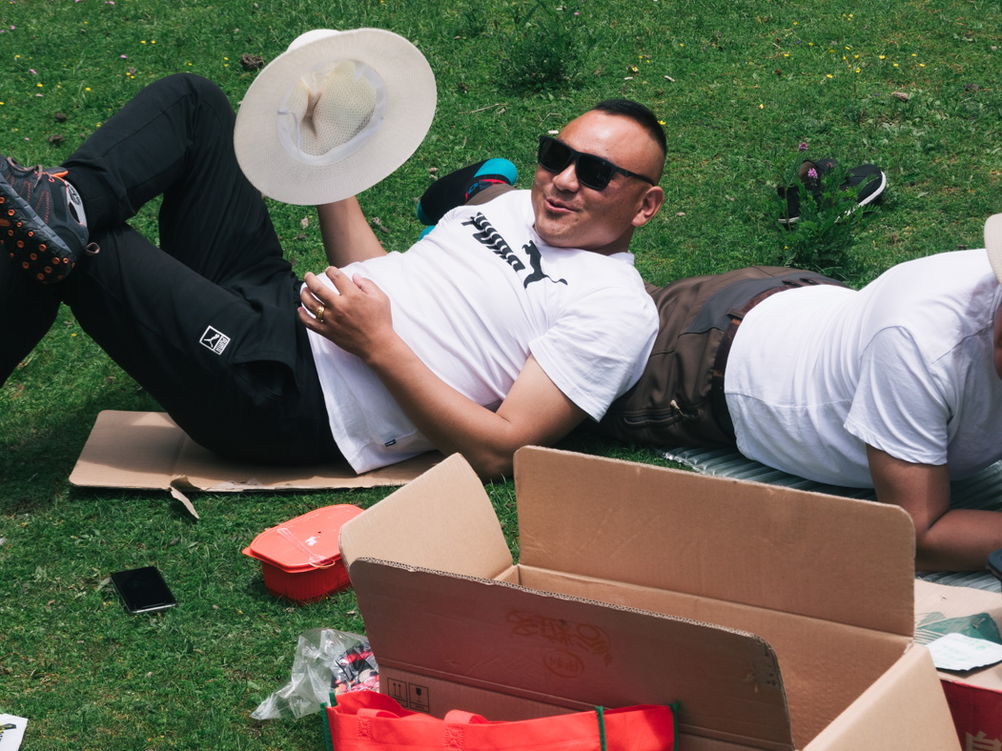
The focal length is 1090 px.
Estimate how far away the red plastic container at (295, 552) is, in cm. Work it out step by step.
Edge pixels: (242, 552), (361, 509)
Actual size across the line of sight ≈ 32.2 cm
Apparent size = √((361 - 242)² + (552 - 509)²) = 127 px
Distance from the camera = focal length × actual size / apparent size = 1090 × 32.2 / 127 = 276.4 cm
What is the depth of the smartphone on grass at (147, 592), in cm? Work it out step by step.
Edge pixels: (111, 575), (175, 603)
Actual size across the line of sight ≈ 18.2 cm
Apparent size = √((175 - 111)² + (603 - 575)²) = 70 px
Distance from the camera = focal length × actual size / apparent size = 1090 × 18.2 / 70 = 283.4 cm
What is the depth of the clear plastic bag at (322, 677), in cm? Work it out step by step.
Edge pixels: (251, 714), (379, 671)
Actual size across the line of sight ≈ 29.7 cm
Apparent size = √((379 - 251)² + (714 - 671)²) = 135 px
Distance from the camera = focal length × actual size / apparent size = 1090 × 29.7 / 135 = 239.8 cm
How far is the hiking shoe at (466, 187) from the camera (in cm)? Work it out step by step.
Edge pixels: (417, 212), (513, 164)
Actual size across the line of sight ≈ 41.4 cm
Apparent size = √((513 - 417)² + (212 - 164)²) = 107 px
Distance from the camera = focal length × actual size / apparent size = 1090 × 41.4 / 107 = 421.7 cm
